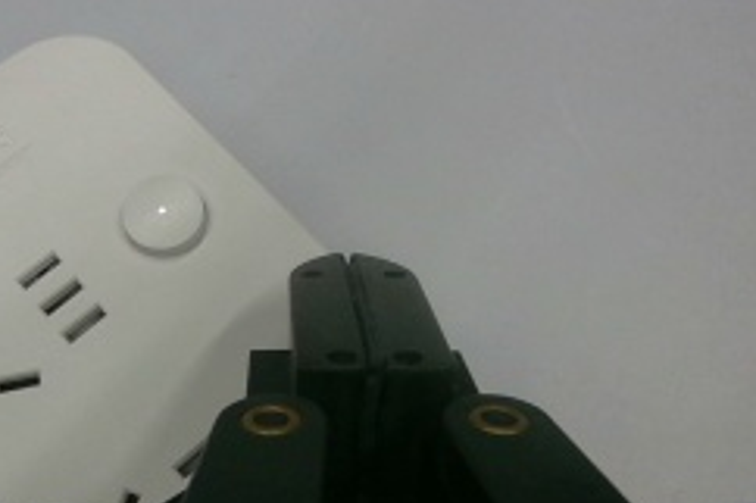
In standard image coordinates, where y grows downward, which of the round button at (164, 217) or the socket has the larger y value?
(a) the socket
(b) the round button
a
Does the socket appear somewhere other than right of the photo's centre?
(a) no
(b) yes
b
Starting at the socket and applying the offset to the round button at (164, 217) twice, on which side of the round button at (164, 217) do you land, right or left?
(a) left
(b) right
b
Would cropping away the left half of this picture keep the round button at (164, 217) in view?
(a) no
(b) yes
a
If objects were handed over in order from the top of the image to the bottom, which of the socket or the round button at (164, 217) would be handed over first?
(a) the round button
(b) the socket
a
